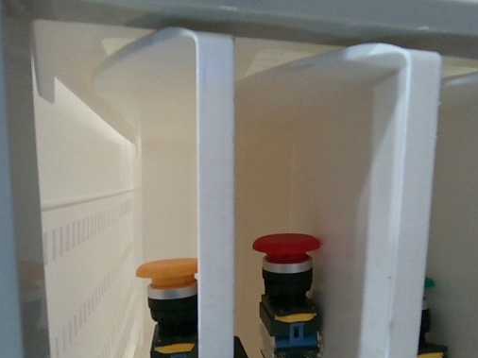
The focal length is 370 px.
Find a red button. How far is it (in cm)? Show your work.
Pixel: (284, 247)
Edge pixels: (253, 248), (318, 248)
Size in pixels = 318 − 253 = 65 px
Real size ≈ 3.7 cm
Depth = focal length × real size / size in pixels = 370 × 3.7 / 65 = 21.1 cm
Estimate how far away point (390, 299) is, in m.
0.129
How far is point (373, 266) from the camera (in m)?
0.144
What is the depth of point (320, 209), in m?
0.206
